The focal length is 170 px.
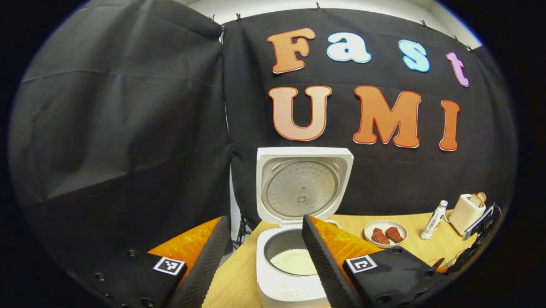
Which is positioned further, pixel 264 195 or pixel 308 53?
pixel 308 53

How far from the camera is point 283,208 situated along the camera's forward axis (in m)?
0.447

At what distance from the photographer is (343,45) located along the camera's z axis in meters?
0.661

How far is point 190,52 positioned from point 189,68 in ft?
0.397

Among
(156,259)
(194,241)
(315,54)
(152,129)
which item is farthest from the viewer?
(315,54)

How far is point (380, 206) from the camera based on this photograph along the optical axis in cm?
73.5

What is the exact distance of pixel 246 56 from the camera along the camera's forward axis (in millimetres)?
893

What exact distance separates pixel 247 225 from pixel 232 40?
1526 mm

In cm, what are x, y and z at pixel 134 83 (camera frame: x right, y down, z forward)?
(-49.1, -28.6, 41.2)

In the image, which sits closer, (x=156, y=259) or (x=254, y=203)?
(x=156, y=259)

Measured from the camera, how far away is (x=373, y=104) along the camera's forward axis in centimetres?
66.9

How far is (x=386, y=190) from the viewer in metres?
0.712

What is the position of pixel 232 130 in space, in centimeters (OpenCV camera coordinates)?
(-24.8, -16.2, 101.5)

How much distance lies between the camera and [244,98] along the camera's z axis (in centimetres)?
95.1

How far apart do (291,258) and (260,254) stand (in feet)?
0.492

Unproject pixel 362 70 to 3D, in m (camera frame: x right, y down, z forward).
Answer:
(0.447, -0.456, 0.658)

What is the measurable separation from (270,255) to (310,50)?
1.024 m

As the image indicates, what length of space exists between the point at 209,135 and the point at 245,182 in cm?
42.1

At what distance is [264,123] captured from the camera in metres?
0.961

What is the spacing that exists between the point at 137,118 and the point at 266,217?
56.7cm

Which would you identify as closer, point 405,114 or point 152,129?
point 152,129

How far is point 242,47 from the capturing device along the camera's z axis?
88.4 centimetres

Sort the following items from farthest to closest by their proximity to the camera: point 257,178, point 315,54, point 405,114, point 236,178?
point 236,178 > point 315,54 > point 405,114 > point 257,178
